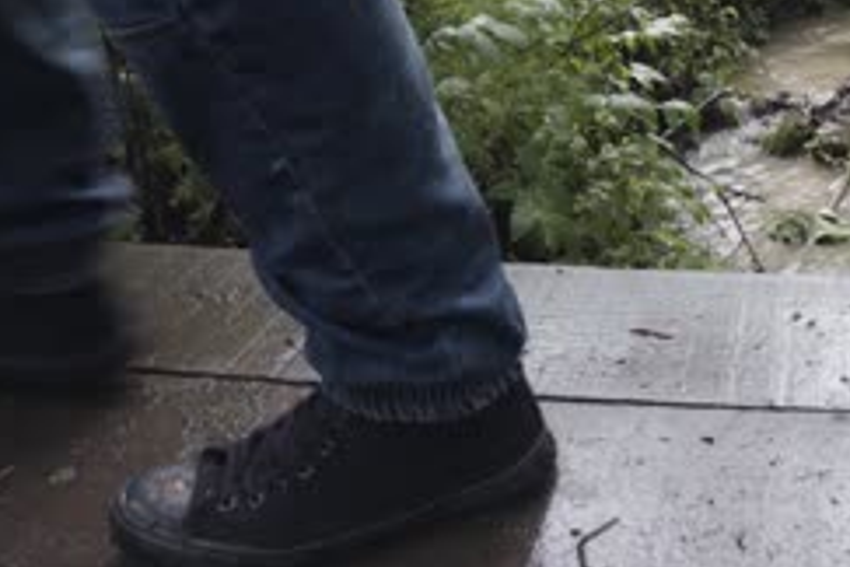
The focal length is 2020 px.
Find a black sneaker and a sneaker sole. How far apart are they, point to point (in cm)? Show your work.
Black sneaker: at (330, 484), depth ≈ 137.0 cm
Sneaker sole: at (351, 540), depth ≈ 137.9 cm
Difference across the image ≈ 4.2 cm
Depth difference = 137.9 - 137.0 = 0.9 cm
Straight-line distance = √(difference across the image² + depth difference²) = √(4.2² + 0.9²) = 4.3 cm
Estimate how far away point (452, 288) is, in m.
1.343
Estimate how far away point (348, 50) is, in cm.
127.7
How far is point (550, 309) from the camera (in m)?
1.733
